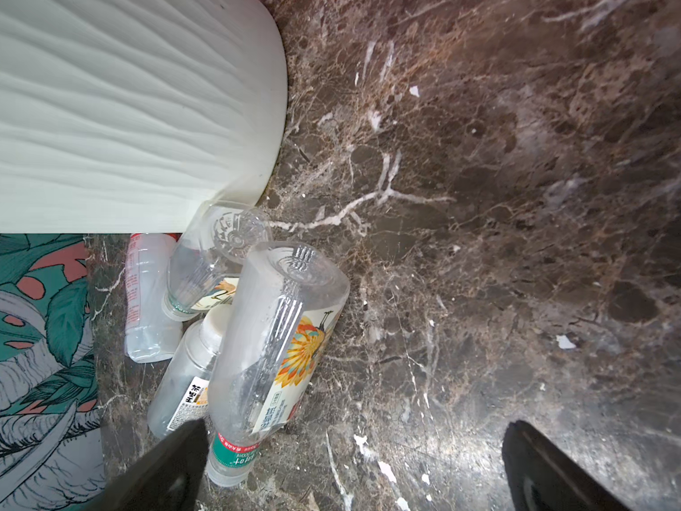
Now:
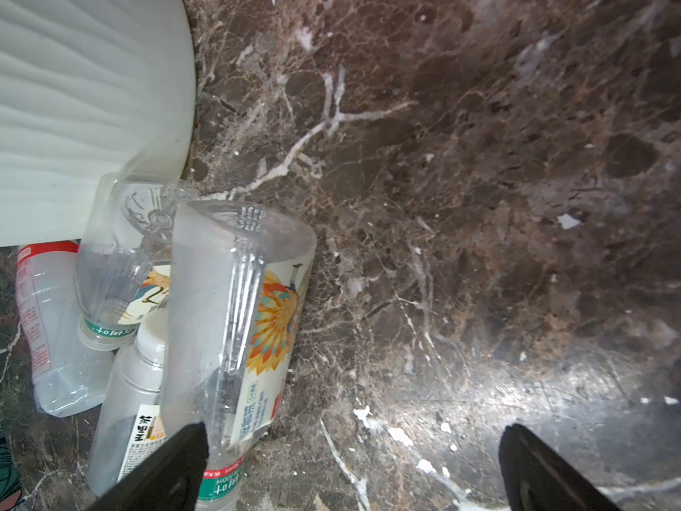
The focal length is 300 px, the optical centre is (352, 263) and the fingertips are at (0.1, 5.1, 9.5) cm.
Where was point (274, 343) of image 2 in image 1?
[299, 366]
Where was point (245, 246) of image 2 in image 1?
[291, 293]
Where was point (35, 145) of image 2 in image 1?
[163, 178]
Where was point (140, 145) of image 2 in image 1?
[233, 178]
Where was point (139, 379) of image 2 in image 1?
[196, 356]
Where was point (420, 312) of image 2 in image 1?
[423, 374]
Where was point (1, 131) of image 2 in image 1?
[144, 169]
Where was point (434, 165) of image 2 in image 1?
[459, 257]
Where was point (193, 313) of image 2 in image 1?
[244, 327]
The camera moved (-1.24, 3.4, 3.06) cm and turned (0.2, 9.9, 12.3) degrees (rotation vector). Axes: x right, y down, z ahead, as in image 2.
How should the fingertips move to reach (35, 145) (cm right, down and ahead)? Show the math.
Same point in image 1: (163, 178)
Lens distortion: small
With the camera's turn undone = (163, 178) rotated by (-0.2, -9.9, -12.3) degrees = (65, 221)
Parallax in y = 221 - 145 = 76 px
Pixels from centre = 221 - 263 = -42 px
Depth = (focal length × move down - pixels from centre × move ahead) / parallax = (300 × 3.4 - (-42) × 3.06) / 76 = (1020 - (-128.52)) / 76 = 1148.52 / 76 = 15.1 cm
Right of the camera ≈ -16.0 cm
Down from the camera ≈ -5.6 cm
Offset = (right, down, depth) - fingertips = (-16.0, -5.6, 15.1) - (0.1, 5.1, 9.5) = (-16.1, -10.7, 5.6) cm
Would the fingertips close on that exact spot? no
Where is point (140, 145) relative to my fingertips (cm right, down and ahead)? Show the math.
Same point in image 1: (233, 178)
Lens distortion: small
With the camera's turn undone = (233, 178) rotated by (-0.2, -9.9, -12.3) degrees = (151, 207)
Parallax in y = 207 - 145 = 62 px
Pixels from centre = 207 - 263 = -56 px
Depth = (focal length × move down - pixels from centre × move ahead) / parallax = (300 × 3.4 - (-56) × 3.06) / 62 = (1020 - (-171.36)) / 62 = 1191.36 / 62 = 19.2 cm
Right of the camera ≈ -13.6 cm
Down from the camera ≈ -7.1 cm
Offset = (right, down, depth) - fingertips = (-13.6, -7.1, 19.2) - (0.1, 5.1, 9.5) = (-13.7, -12.2, 9.7) cm
Would the fingertips close on that exact spot? no
